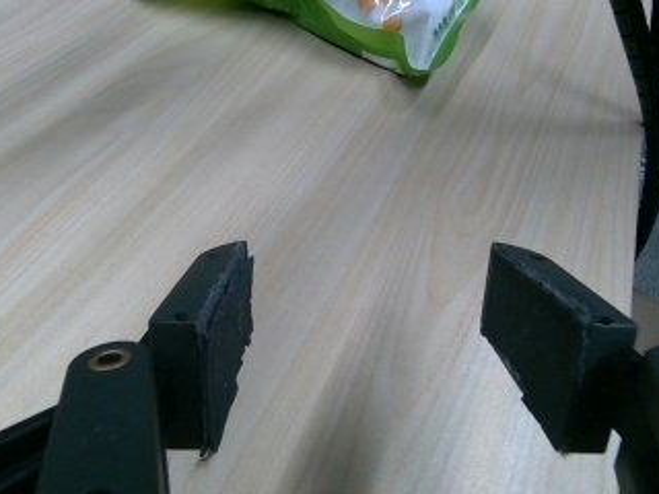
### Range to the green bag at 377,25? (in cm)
The green bag at 377,25 sits about 23.9 cm away.

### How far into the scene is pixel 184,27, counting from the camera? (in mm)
About 266 mm.

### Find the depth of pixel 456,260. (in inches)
Estimated at 7.1 in.

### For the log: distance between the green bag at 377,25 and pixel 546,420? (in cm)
roughly 21.9 cm

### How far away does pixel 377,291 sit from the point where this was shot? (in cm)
It's about 16.9 cm away.

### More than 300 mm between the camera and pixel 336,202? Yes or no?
No

